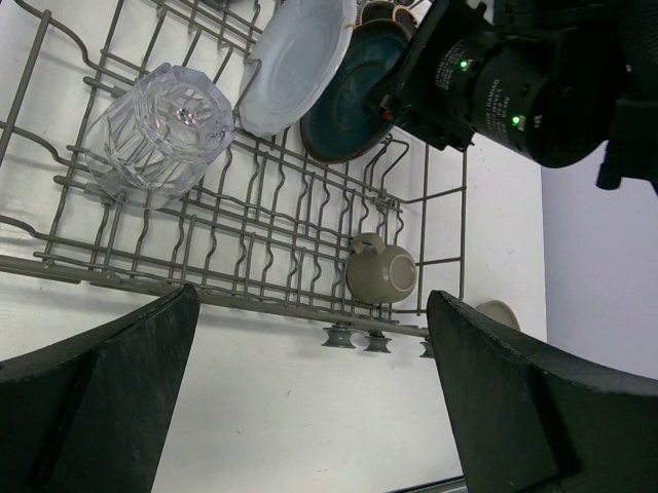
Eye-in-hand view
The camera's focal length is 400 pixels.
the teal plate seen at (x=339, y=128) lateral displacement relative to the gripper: 0.6 inches right
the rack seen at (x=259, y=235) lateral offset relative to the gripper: 2.4 inches left
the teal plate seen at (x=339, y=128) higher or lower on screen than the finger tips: higher
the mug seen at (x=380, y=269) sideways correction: 2.3 inches right
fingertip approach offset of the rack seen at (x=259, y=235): 6.9 inches
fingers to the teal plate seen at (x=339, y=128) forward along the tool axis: 9.7 inches
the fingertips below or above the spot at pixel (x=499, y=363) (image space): above
